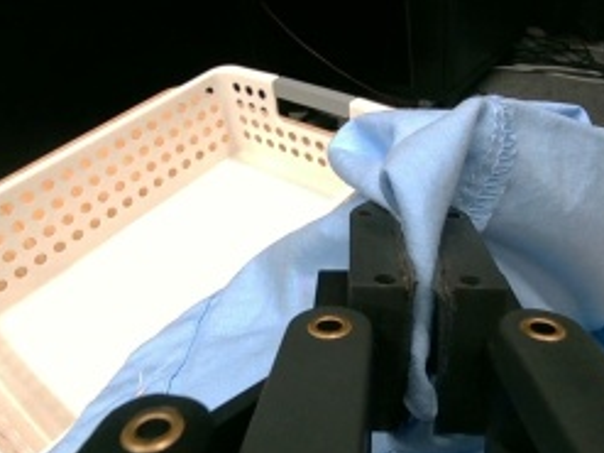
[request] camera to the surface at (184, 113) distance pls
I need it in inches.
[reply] 17.6 in
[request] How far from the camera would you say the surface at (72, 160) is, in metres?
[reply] 0.393 m
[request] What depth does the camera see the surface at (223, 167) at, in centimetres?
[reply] 48.8 cm
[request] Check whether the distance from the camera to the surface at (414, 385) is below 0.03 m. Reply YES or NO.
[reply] NO
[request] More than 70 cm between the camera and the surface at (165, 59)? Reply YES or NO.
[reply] YES
